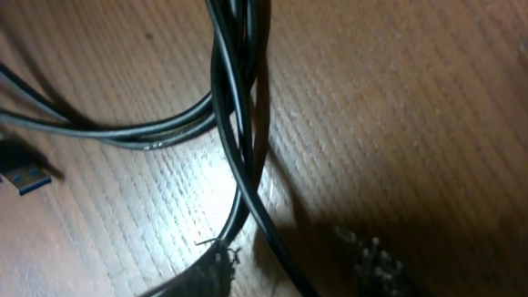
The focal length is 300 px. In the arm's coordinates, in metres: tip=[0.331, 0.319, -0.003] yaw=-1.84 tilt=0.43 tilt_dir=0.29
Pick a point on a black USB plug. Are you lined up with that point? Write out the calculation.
Black USB plug: pixel (25, 176)
Spot straight below the gripper: (288, 271)
Offset right in the picture ≈ -0.115 m
Offset up in the picture ≈ 0.027 m
Picture right, in the arm's axes = (cos(yaw), sin(yaw)) = (cos(-1.84), sin(-1.84)) = (-0.266, -0.964)
Picture up, in the arm's axes = (-sin(yaw), cos(yaw)) = (0.964, -0.266)
Move = offset right × picture right + offset up × picture up = -0.115 × (-0.266, -0.964) + 0.027 × (0.964, -0.266) = (0.057, 0.104) m
Target = tip + move = (0.331, 0.319) + (0.057, 0.104) = (0.388, 0.423) m
Length of the move = √(0.057² + 0.104²) = 0.119 m
Lined up (within 0.02 m)? 0.119 ≥ 0.02, so no
